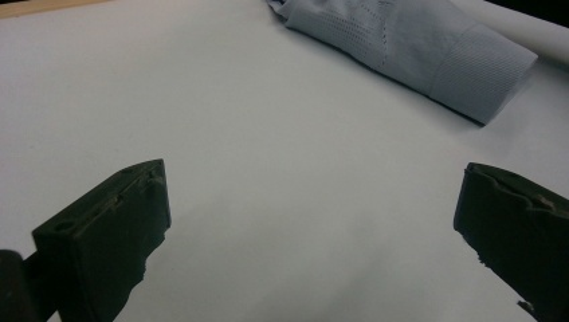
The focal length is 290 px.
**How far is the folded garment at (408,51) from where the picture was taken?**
~265 millimeters

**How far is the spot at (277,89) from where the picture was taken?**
~257 millimeters

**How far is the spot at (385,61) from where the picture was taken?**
~277 millimeters

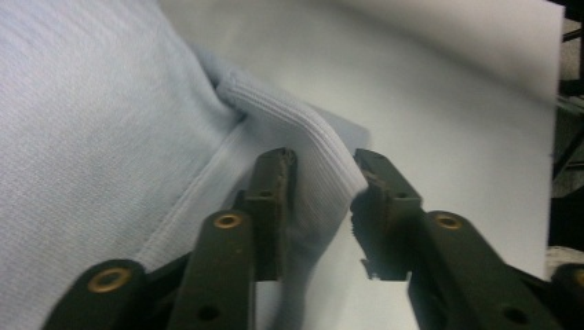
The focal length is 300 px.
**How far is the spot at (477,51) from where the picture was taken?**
~190 millimeters

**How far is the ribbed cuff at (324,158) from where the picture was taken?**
~95 millimeters

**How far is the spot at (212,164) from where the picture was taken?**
~119 millimeters

